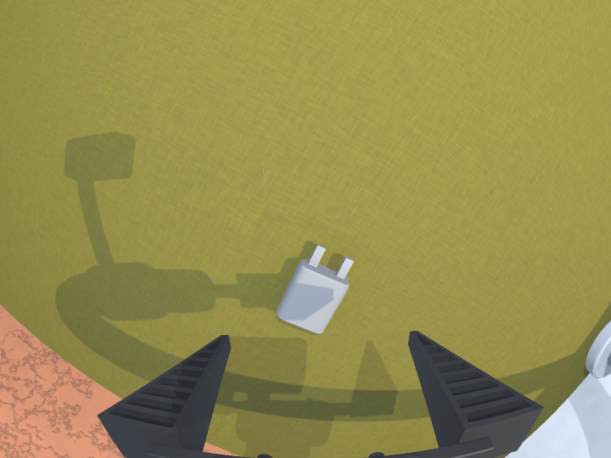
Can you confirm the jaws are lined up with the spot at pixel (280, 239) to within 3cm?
No
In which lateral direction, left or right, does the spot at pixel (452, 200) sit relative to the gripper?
Right
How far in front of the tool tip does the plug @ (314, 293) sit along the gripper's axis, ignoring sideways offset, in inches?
About 2.4in
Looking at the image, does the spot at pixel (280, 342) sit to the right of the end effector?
No
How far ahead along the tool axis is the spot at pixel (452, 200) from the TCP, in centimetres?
About 8.3cm
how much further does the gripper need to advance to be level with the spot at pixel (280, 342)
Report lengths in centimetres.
About 8.2cm
